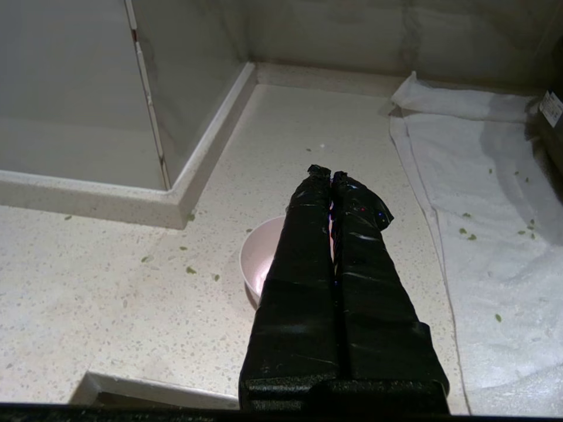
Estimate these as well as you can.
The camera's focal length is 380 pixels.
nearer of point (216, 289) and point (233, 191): Point (216, 289).
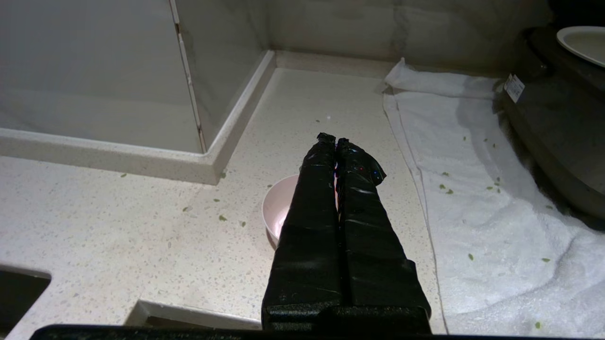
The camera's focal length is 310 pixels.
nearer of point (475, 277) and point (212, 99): Point (475, 277).
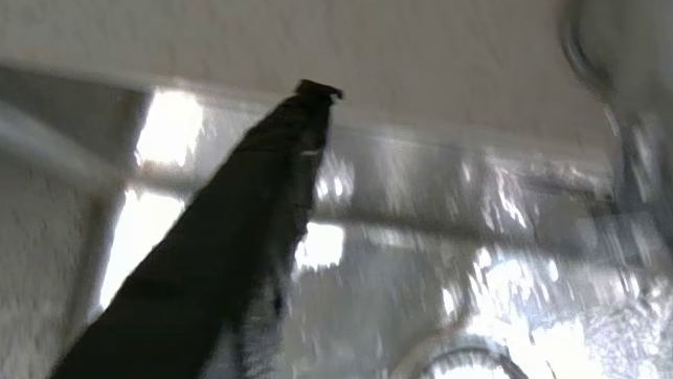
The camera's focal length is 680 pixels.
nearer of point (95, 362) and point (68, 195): Point (95, 362).
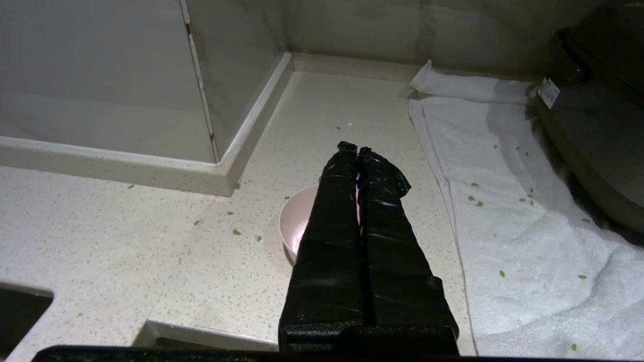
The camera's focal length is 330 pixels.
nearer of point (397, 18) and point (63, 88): Point (63, 88).
